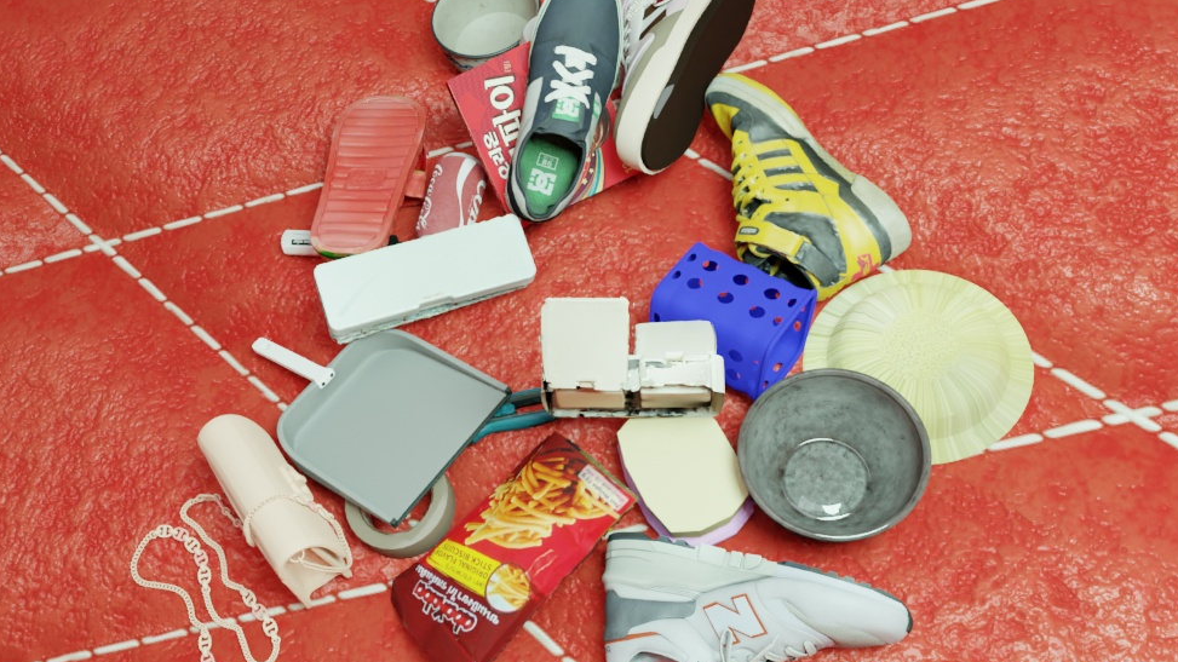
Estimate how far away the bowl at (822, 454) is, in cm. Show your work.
Edges: (737, 454), (930, 454)
Physical size ~ 15.6 cm
Size in the image = 930 - 737 = 193 px
Focal length ~ 1110 px
Distance = focal length * physical size / size in the image = 1110 * 15.6 / 193 = 89.7 cm
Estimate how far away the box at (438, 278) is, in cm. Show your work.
Edges: (321, 307), (527, 245)
Physical size ~ 19.8 cm
Size in the image = sqrt((527 - 321)**2 + (307 - 245)**2) = 215 px
Distance = focal length * physical size / size in the image = 1110 * 19.8 / 215 = 102.2 cm
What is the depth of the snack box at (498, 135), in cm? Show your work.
Edges: (508, 49), (583, 200)
Physical size ~ 16.0 cm
Size in the image = sqrt((583 - 508)**2 + (200 - 49)**2) = 169 px
Distance = focal length * physical size / size in the image = 1110 * 16.0 / 169 = 105.1 cm
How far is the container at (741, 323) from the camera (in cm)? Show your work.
Edges: (654, 290), (802, 351)
Physical size ~ 13.7 cm
Size in the image = sqrt((802 - 654)**2 + (351 - 290)**2) = 160 px
Distance = focal length * physical size / size in the image = 1110 * 13.7 / 160 = 95.0 cm
